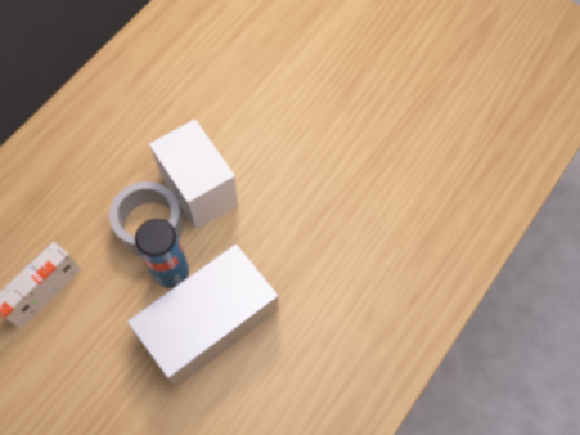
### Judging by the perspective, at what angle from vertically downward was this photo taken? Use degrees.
24 deg

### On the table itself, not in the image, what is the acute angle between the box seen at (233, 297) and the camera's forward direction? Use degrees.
49 deg

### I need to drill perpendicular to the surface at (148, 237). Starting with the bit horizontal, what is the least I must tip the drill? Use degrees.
90 deg

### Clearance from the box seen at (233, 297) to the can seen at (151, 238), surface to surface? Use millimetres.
23 mm

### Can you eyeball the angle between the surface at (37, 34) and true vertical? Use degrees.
0 deg

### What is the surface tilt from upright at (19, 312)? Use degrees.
1 deg

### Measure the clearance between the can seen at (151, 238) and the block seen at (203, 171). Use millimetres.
47 mm

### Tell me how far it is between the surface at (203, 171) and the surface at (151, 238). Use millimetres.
134 mm

